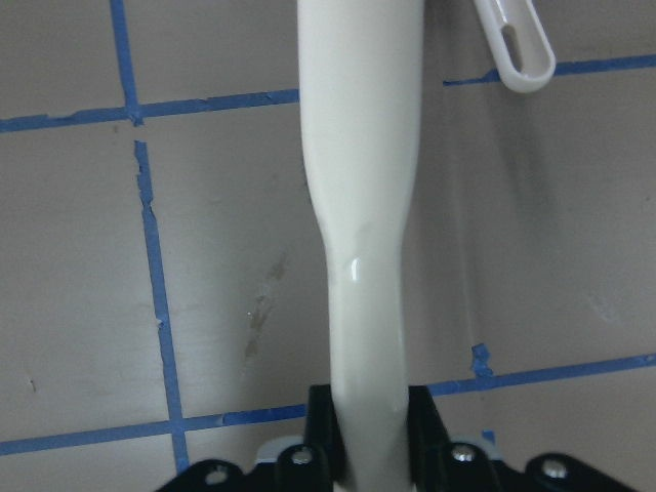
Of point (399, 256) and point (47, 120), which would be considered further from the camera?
point (47, 120)

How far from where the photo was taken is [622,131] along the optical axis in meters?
0.380

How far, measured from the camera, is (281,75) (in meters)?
0.364

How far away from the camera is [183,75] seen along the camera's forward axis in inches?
14.18

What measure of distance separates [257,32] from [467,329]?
0.926ft

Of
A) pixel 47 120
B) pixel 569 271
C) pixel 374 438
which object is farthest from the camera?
pixel 569 271

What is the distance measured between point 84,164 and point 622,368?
1.483 ft

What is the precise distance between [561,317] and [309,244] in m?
0.210

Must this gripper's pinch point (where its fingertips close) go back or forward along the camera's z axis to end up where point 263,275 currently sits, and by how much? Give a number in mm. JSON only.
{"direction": "forward", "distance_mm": 207}

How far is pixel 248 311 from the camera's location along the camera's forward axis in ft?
1.204

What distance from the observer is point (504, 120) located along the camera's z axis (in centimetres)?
37.5

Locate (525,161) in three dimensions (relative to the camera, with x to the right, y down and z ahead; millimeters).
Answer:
(154, -68, 376)

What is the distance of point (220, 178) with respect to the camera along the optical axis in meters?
0.363

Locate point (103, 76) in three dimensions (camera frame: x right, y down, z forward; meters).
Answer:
(-0.171, -0.129, 0.357)

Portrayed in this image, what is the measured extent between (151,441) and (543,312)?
0.323 metres

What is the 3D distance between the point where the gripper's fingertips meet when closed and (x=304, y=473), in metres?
0.056

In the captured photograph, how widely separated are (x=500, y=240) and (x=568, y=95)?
12.7 cm

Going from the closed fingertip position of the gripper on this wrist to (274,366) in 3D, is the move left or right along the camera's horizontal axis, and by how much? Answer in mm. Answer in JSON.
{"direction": "left", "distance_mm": 56}

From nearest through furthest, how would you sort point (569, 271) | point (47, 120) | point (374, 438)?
point (374, 438)
point (47, 120)
point (569, 271)

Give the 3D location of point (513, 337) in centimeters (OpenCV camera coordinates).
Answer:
(14.5, 7.2, 37.8)

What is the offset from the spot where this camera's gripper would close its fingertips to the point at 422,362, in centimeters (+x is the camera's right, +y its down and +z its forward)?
(6.0, 3.3, 21.5)

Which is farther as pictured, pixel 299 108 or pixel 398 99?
pixel 299 108

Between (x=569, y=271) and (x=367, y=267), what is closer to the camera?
(x=367, y=267)

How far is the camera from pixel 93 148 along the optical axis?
1.173 ft

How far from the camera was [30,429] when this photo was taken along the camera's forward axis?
1.180ft

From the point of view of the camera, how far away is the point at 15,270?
14.03 inches

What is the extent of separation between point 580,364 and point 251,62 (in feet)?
1.156
